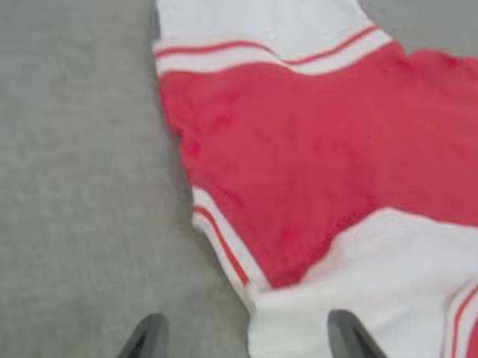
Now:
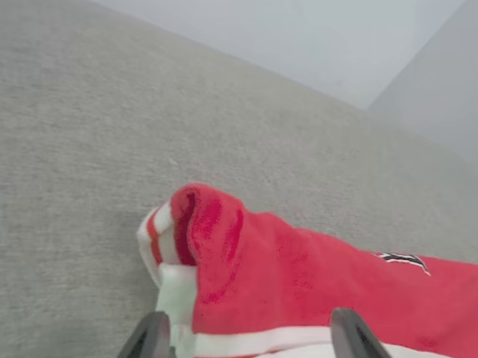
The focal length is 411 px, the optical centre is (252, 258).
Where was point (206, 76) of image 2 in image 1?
hidden
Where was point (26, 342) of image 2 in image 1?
out of view
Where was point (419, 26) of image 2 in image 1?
out of view
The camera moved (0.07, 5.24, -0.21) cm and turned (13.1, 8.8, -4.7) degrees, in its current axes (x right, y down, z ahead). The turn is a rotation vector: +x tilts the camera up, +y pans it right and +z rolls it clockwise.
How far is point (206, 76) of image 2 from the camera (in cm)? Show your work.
In image 1: hidden, so can't triangulate
Depth ~ 29.9 cm
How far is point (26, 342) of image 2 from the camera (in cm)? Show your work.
In image 1: out of view, so can't triangulate
Depth ~ 13.5 cm
